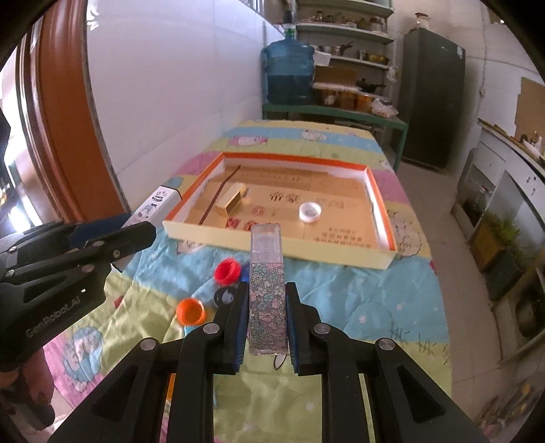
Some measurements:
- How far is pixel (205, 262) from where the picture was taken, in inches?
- 9.7 inches.
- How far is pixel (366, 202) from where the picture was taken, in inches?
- 12.7 inches.
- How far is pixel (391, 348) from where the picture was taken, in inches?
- 2.4 inches.
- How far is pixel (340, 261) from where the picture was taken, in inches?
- 9.3 inches.
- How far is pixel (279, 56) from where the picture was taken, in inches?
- 31.5 inches.
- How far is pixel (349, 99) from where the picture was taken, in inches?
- 36.1 inches.
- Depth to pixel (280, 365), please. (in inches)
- 6.3 inches.
